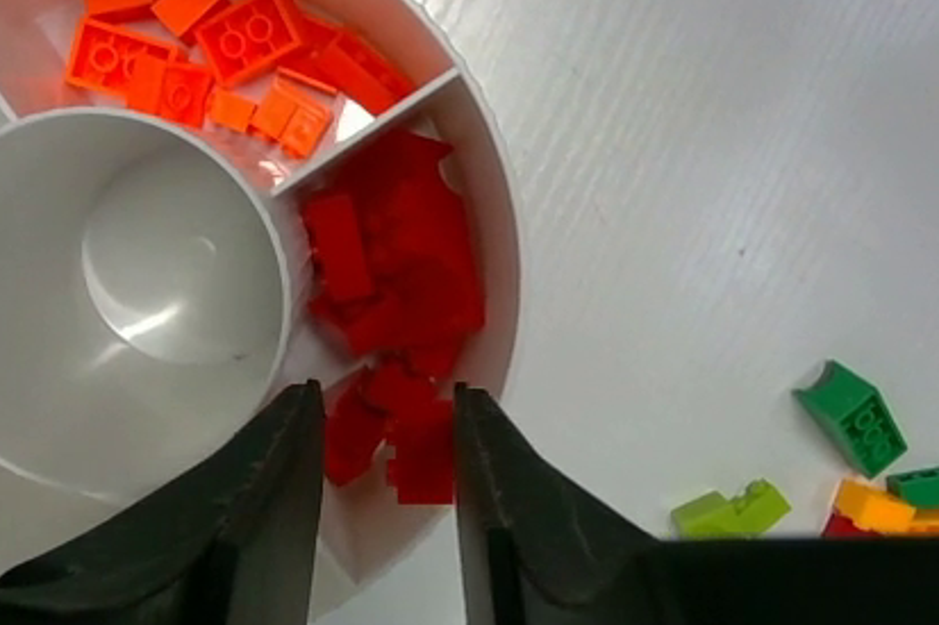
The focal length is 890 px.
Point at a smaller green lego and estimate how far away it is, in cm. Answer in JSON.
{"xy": [842, 403], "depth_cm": 26.2}
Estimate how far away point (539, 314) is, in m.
0.266
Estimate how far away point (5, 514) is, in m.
0.178
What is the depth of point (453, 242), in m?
0.192
